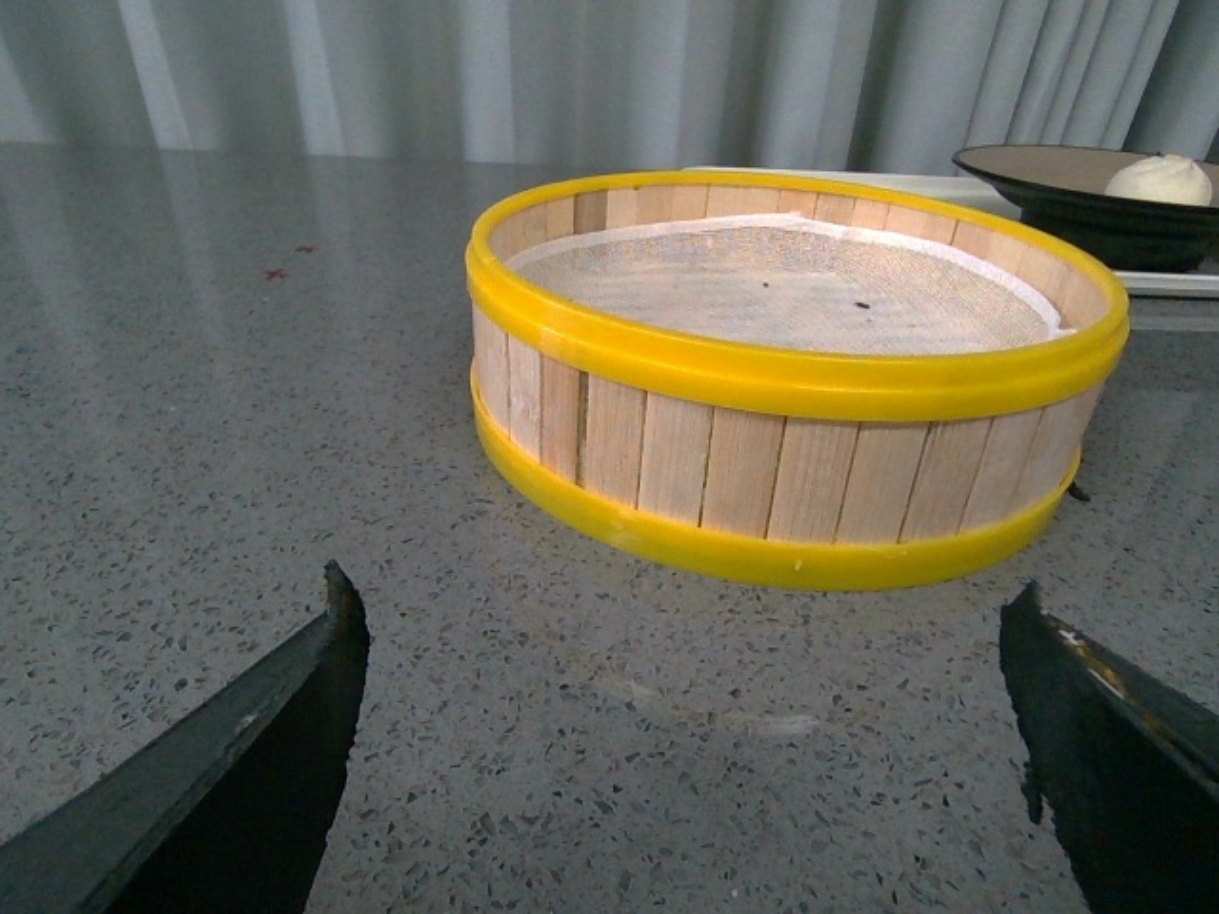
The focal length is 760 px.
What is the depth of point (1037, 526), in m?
0.22
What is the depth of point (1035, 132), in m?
0.68
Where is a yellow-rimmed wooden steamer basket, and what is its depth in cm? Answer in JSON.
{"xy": [726, 457], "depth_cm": 18.9}
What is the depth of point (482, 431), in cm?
25.3
